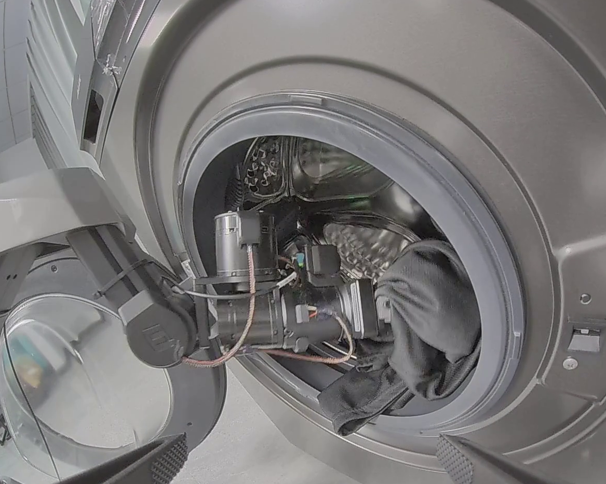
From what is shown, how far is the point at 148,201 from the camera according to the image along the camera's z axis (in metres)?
0.289

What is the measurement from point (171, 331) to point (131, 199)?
209 millimetres

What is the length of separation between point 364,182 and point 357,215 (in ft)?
0.221

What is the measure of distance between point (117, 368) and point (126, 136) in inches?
12.13

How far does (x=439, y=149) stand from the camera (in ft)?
0.326

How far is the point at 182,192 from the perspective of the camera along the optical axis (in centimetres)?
22.3

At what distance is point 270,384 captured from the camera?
0.380m

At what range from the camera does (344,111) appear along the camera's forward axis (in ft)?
0.376

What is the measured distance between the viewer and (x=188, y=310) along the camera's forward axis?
0.199m

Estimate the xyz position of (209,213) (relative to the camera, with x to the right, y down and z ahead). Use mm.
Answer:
(-94, -31, 269)

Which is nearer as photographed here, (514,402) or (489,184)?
(489,184)

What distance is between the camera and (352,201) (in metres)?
0.488

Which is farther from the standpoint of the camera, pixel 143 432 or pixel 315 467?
pixel 315 467

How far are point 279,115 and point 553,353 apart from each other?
0.178m

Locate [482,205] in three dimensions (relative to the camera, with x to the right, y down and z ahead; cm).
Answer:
(7.0, -1.7, 9.6)

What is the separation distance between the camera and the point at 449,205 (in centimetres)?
10.3

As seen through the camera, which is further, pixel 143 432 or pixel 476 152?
pixel 143 432

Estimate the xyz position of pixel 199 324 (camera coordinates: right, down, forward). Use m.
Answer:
(-0.083, 0.064, 0.201)

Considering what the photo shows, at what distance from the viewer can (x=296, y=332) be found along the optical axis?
0.674ft

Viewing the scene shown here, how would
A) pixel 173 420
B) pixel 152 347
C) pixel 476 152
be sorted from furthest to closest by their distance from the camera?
pixel 173 420 → pixel 152 347 → pixel 476 152

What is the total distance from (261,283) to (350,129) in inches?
5.11

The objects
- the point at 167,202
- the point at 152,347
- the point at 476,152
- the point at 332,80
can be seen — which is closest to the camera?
the point at 476,152

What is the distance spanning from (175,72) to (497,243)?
0.686 feet
